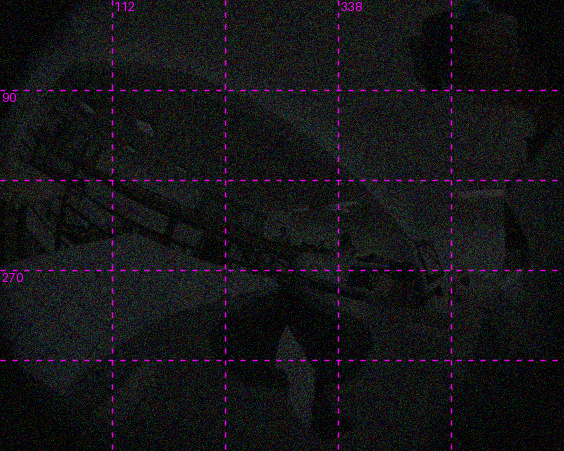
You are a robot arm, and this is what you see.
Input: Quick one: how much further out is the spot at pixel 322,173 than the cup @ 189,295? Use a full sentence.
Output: The distance from the camera to the spot at pixel 322,173 exceeds that to the cup @ 189,295 by 3.50 m.
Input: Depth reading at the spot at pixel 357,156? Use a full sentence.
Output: The spot at pixel 357,156 appears at a camera distance of 1.62 m.
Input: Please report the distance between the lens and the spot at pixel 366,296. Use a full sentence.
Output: The estimated depth of the spot at pixel 366,296 from the camera is 0.12 m.
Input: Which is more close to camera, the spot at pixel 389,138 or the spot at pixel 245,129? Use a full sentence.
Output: Between the spot at pixel 389,138 and the spot at pixel 245,129, the one more in the foreground is the spot at pixel 389,138.
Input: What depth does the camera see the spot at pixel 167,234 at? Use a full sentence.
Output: Looking through the camera, the spot at pixel 167,234 is about 0.78 m away.
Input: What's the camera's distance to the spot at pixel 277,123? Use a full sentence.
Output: The estimated depth of the spot at pixel 277,123 from the camera is 1.16 m.
